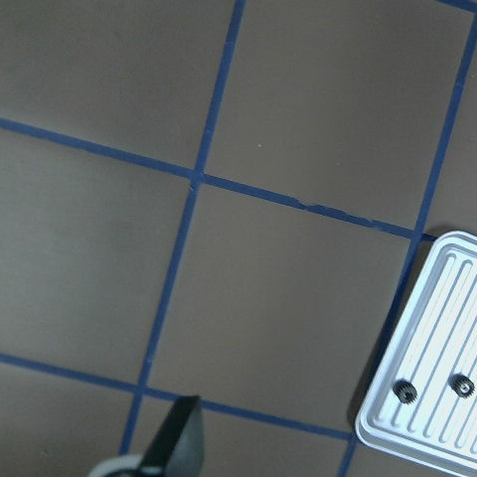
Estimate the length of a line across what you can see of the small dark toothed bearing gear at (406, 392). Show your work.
Actual span ≈ 2.5 cm
Endpoints: (398, 381), (412, 401)
Span in pixels = sqrt((412 - 398)^2 + (401 - 381)^2) = 24 px
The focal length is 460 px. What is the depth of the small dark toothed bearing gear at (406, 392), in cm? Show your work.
Depth = focal length * actual span / span in pixels = 460 * 2.5 / 24 = 47.9 cm
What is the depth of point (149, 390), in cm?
49.7
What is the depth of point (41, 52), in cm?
44.6
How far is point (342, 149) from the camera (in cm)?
47.5
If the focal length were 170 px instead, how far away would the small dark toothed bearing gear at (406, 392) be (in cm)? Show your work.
Depth = focal length * actual span / span in pixels = 170 * 2.5 / 24 = 17.7 cm
